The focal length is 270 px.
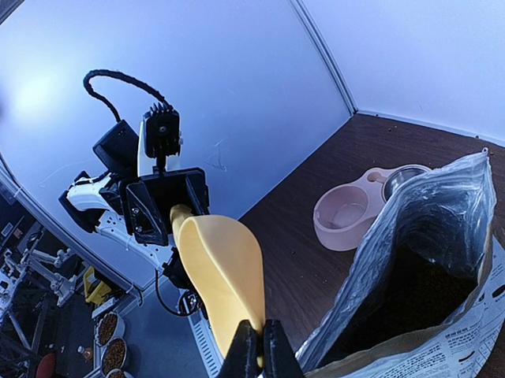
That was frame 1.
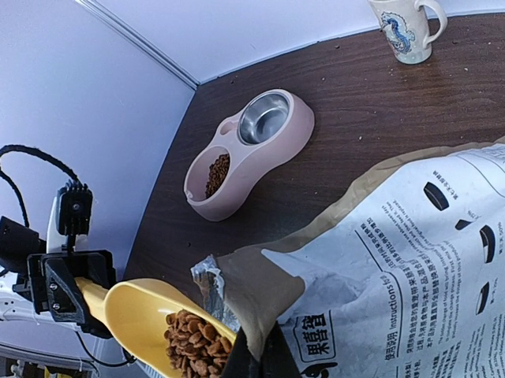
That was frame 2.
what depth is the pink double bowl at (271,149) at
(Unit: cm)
45 centimetres.

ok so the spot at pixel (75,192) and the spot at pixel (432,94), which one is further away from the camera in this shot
The spot at pixel (432,94).

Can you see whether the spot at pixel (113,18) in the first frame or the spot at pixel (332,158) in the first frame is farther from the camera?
The spot at pixel (332,158) in the first frame.

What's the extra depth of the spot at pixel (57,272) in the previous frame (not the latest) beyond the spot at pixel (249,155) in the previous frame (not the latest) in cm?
25 centimetres.

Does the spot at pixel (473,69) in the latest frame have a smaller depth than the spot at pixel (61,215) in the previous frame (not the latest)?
Yep.

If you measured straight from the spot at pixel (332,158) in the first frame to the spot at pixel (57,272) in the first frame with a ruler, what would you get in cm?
142 centimetres.

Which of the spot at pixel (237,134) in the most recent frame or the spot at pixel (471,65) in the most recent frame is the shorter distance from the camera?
The spot at pixel (471,65) in the most recent frame.

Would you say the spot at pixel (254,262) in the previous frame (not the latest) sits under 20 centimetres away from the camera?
Yep.

